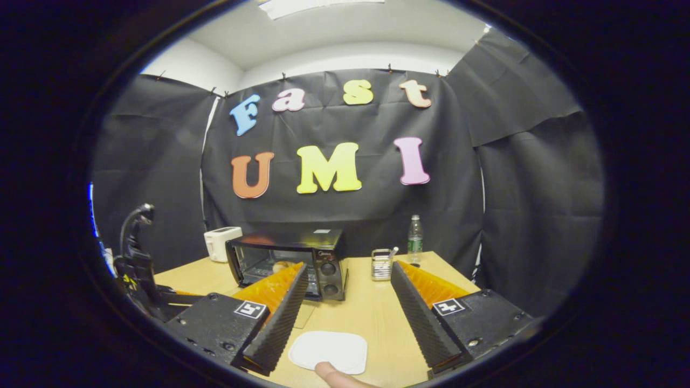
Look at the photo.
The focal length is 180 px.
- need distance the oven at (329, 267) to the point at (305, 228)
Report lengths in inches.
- 20.8 inches
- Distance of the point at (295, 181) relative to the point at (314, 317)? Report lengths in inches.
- 30.4 inches
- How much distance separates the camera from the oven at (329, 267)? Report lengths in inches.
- 16.3 inches
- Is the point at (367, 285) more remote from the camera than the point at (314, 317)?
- yep
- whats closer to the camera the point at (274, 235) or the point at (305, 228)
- the point at (274, 235)
